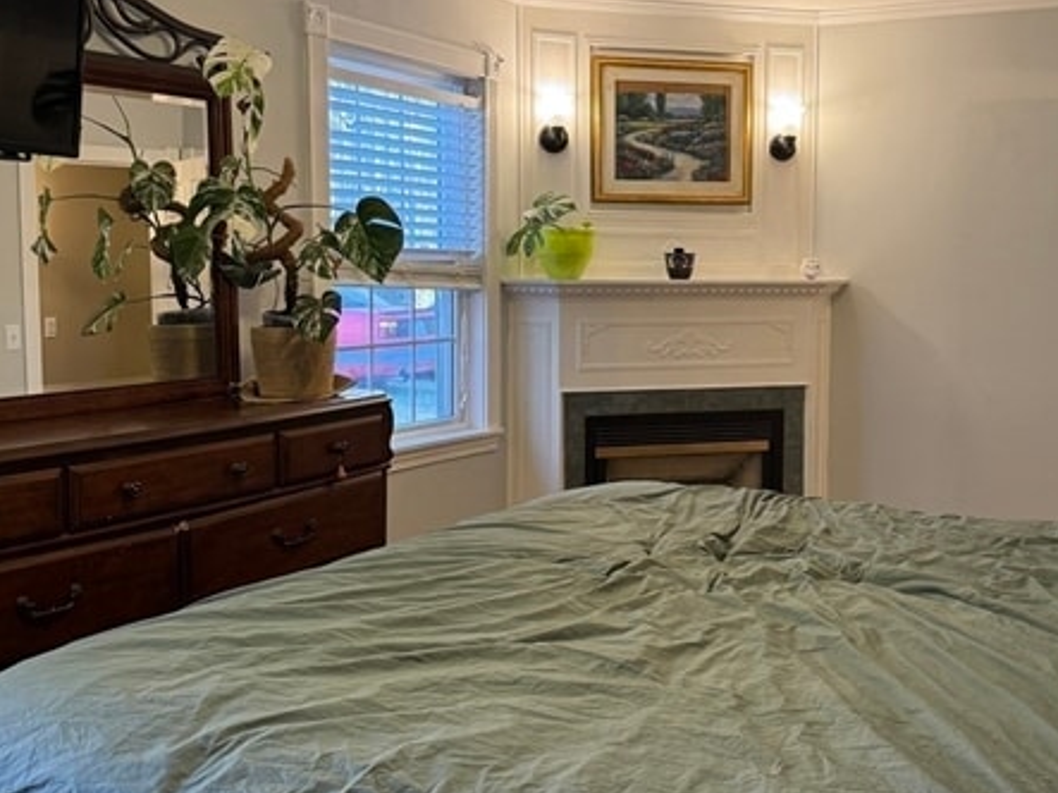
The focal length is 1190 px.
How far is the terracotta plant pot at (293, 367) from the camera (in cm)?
348.0
